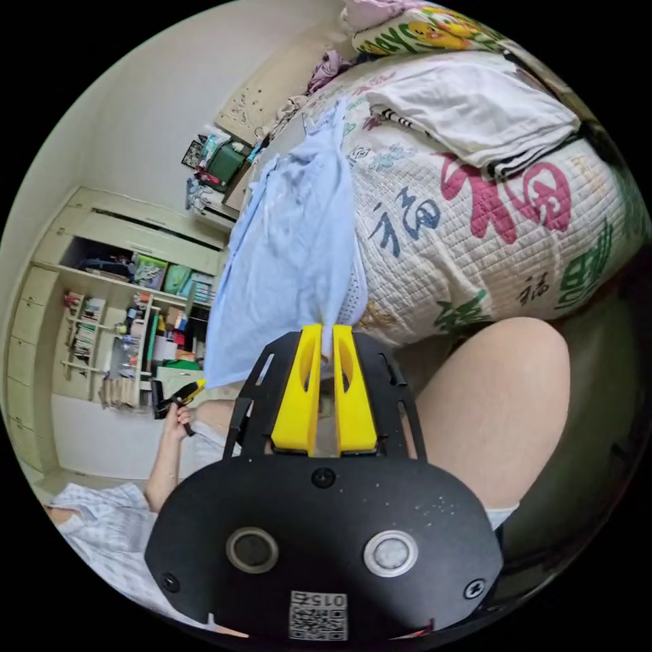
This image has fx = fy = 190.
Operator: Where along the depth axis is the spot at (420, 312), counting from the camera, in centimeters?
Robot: 24.8cm
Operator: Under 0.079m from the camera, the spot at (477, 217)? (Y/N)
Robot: N
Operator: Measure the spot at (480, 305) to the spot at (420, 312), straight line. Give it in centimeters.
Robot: 9.0cm
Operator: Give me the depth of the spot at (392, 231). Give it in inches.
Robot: 9.0in
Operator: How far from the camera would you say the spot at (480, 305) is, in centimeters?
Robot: 21.4cm
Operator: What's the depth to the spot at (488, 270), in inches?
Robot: 7.0in
